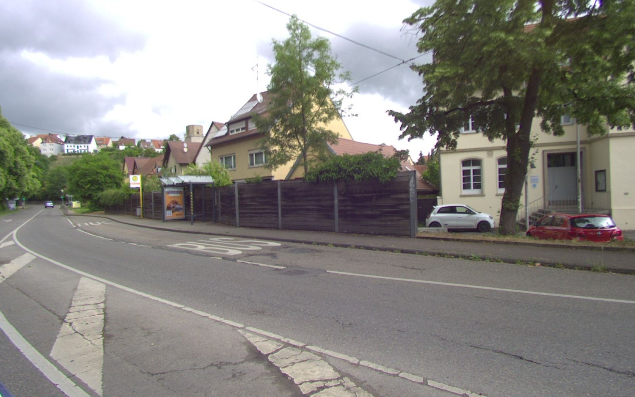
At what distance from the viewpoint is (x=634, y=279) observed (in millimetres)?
6773

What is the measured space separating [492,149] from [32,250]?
23307 mm

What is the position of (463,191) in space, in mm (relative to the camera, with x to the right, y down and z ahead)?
(8982, -445, 24006)

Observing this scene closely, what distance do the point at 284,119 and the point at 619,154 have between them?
16.3 metres

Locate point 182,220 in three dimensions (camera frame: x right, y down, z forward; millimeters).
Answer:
(-9158, 1424, 25044)

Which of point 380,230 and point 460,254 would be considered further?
point 380,230

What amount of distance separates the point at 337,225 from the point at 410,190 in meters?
3.13

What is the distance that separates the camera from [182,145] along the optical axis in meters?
56.4

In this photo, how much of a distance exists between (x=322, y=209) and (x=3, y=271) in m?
9.70

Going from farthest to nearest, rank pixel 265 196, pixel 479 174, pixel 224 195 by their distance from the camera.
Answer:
pixel 479 174 → pixel 224 195 → pixel 265 196

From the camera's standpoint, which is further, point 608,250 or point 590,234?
point 590,234

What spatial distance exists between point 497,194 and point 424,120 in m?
11.9

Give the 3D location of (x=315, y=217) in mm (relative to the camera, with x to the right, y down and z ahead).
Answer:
(-102, 732, 14633)

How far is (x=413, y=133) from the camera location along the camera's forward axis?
13.4 meters

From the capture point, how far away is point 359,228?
1331cm

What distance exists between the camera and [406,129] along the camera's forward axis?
1383 centimetres

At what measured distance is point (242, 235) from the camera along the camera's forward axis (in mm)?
14515

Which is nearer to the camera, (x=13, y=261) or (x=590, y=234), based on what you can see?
(x=13, y=261)

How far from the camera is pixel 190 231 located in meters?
17.3

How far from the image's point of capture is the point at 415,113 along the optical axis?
47.5ft

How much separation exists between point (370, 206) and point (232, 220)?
8089 millimetres

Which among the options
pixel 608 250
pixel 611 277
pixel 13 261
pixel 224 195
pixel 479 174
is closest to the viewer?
pixel 611 277

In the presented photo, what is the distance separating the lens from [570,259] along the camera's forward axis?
7.89 meters
